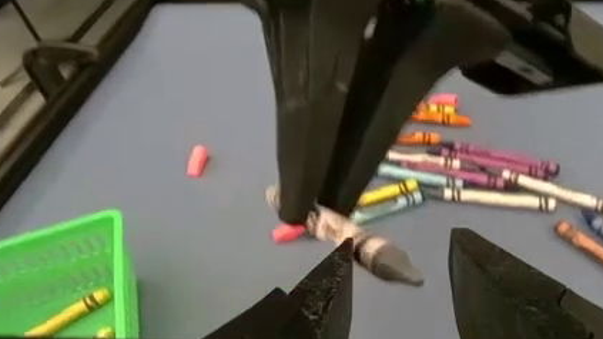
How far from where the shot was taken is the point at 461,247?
0.302 ft

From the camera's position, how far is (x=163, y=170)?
1.283 feet

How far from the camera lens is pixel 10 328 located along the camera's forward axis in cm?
30.7

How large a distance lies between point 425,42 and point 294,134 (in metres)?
0.05

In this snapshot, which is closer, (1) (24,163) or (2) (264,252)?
(2) (264,252)

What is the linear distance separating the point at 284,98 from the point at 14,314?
27.0cm

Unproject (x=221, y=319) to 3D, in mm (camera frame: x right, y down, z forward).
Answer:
(-49, 94, 293)

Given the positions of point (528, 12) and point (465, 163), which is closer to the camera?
point (528, 12)

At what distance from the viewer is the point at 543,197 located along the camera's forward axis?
317 mm

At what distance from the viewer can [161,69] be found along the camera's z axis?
49.4 cm

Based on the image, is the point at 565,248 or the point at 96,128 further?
the point at 96,128

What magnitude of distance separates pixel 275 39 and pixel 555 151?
11.16 inches

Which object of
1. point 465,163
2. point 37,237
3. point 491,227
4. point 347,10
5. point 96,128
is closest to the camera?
point 347,10

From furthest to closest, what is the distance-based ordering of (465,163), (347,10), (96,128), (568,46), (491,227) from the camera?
(96,128) → (465,163) → (491,227) → (568,46) → (347,10)

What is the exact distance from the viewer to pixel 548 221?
30.3cm

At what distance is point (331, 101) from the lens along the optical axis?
0.432 feet

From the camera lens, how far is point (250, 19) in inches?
21.32

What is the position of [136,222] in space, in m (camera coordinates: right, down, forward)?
(-0.122, 0.040, 0.356)

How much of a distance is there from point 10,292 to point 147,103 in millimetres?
211

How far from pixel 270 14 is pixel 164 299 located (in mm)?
220

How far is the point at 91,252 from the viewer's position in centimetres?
30.2

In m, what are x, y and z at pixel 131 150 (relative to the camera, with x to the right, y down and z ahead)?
(-0.145, -0.017, 0.413)

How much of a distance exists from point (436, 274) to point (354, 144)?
182mm
